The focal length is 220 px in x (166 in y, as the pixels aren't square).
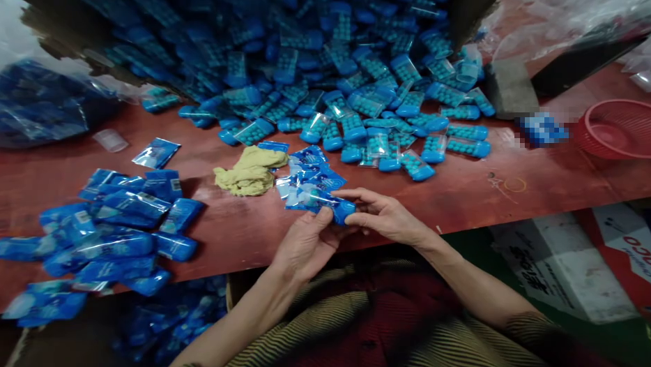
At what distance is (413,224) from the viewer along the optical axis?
0.805ft

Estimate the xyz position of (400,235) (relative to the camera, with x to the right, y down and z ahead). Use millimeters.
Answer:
(86, 77, 241)

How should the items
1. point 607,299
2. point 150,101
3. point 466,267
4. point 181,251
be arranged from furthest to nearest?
point 607,299
point 150,101
point 181,251
point 466,267

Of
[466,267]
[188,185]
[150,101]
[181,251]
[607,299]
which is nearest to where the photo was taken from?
[466,267]

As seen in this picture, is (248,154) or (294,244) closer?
(294,244)

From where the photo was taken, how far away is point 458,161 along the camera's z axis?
0.357 meters

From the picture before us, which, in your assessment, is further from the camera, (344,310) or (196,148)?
(196,148)

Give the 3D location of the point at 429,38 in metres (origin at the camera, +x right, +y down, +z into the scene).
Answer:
(0.185, -0.339, 0.361)

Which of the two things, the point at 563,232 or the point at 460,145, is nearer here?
the point at 460,145

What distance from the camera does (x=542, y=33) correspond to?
287 millimetres

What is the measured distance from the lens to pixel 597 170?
32.0cm

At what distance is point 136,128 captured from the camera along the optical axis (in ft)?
1.553

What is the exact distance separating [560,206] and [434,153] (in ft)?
0.745

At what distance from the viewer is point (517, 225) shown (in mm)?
748

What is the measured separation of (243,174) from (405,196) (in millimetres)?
269

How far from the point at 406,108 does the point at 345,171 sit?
7.24 inches

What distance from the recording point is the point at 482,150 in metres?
0.343

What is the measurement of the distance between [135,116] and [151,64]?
16.8 cm

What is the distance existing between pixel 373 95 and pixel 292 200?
27.7 centimetres

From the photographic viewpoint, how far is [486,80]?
381mm

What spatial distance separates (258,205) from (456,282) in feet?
1.032

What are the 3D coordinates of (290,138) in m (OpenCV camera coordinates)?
(-0.063, -0.111, 0.413)

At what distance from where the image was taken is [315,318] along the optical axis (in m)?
0.253
